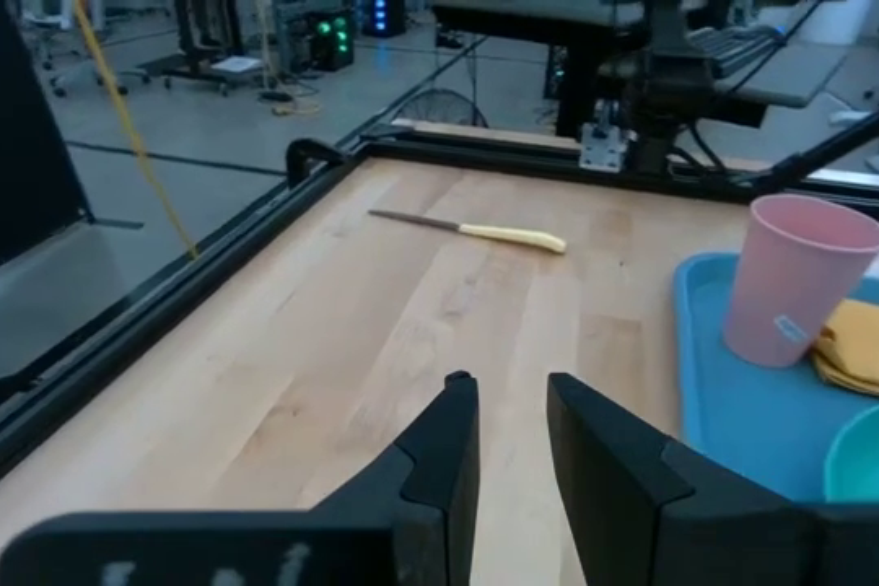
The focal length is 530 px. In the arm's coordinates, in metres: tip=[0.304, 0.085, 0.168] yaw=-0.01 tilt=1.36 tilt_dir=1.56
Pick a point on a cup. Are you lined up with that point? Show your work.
Cup: at (816, 262)
Spot straight below the gripper: below the picture
Gap right in the picture ~ 0.214 m
Gap up in the picture ~ 0.207 m
Picture right, in the arm's axes = (cos(yaw), sin(yaw)) = (cos(-0.01), sin(-0.01)) = (1.000, -0.010)
Picture up, in the arm's axes = (-sin(yaw), cos(yaw)) = (0.010, 1.000)
Move = gap right * picture right + gap up * picture up = 0.214 * (1.000, -0.010) + 0.207 * (0.010, 1.000) = (0.216, 0.205) m
Goal = tip + move = (0.304, 0.085) + (0.216, 0.205) = (0.520, 0.290) m
Distance to move = sqrt(0.216**2 + 0.205**2) = 0.298 m
Lined up (within 0.02 m)? 0.298 >= 0.02, so no
